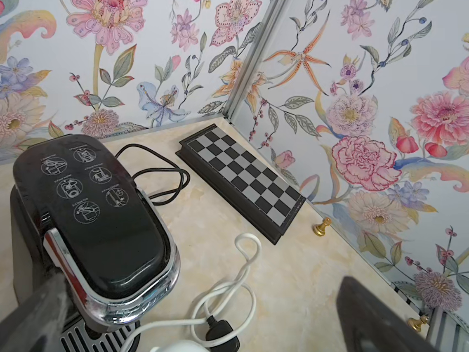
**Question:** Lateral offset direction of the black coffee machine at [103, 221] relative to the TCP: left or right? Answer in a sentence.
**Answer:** Measured against the claw, the black coffee machine at [103, 221] lies left.

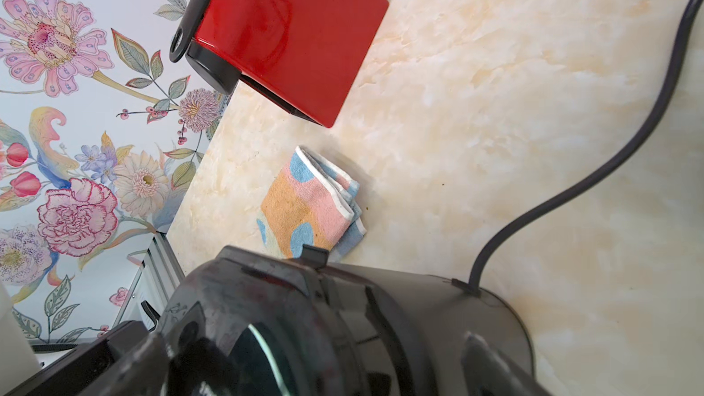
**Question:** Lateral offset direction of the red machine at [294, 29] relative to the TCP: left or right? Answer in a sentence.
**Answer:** Measured against the claw, the red machine at [294, 29] lies left.

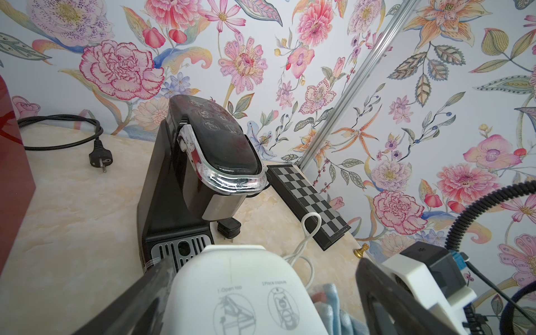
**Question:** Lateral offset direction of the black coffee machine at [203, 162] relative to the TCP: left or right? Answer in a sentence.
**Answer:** Measured against the claw, the black coffee machine at [203, 162] lies left.

